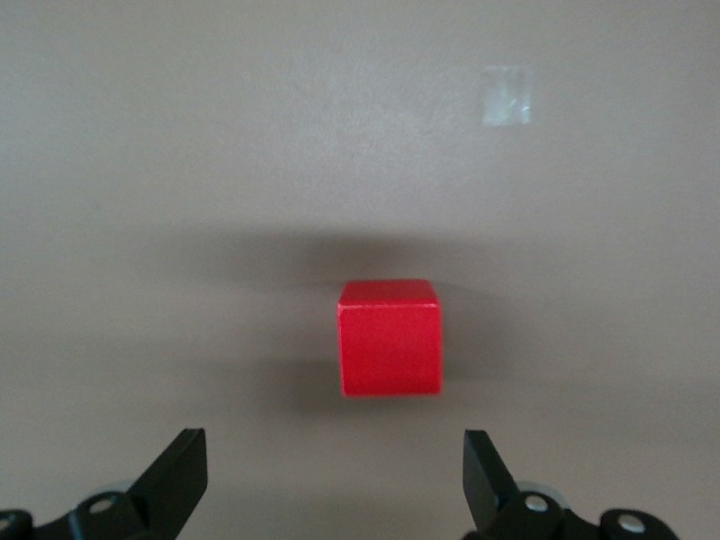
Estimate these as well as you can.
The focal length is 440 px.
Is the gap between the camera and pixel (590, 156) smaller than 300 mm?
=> Yep
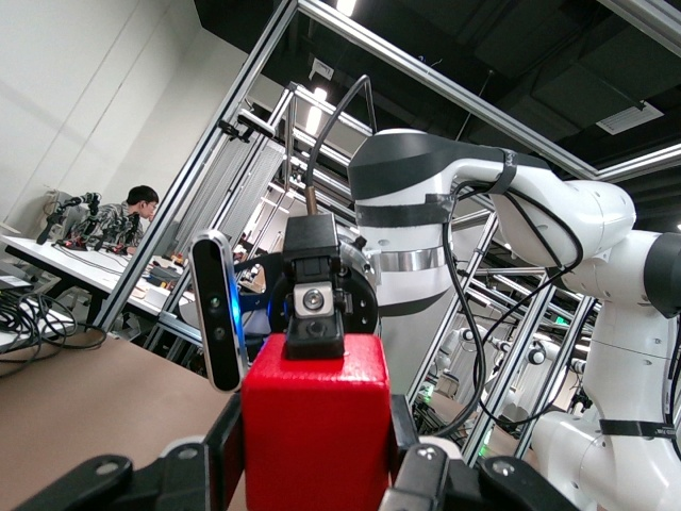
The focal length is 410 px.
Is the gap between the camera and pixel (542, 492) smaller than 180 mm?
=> Yep
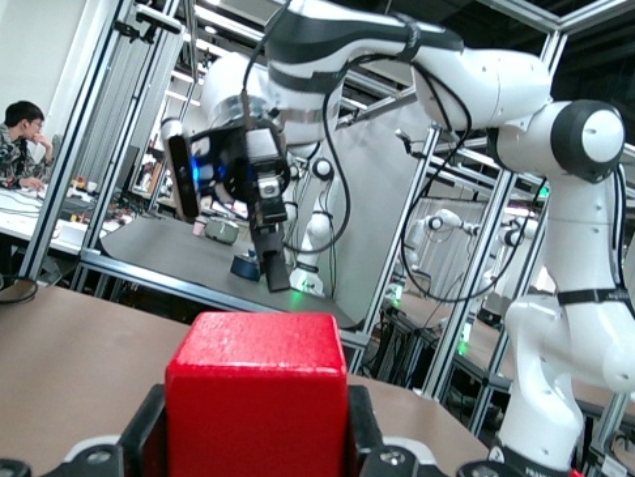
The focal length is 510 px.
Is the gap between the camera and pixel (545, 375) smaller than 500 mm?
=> Nope
